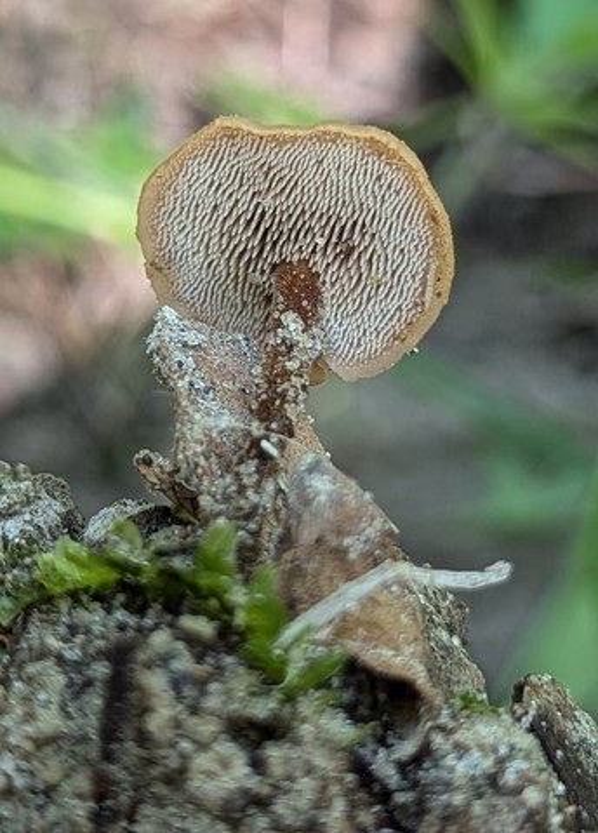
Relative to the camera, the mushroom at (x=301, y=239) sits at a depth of 4 in.
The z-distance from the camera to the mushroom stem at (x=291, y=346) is 4 in.
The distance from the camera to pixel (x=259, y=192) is 4 in.
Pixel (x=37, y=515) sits 4 in from the camera.
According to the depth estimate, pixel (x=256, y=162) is 4 in from the camera.
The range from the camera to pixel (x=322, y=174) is 4 in.
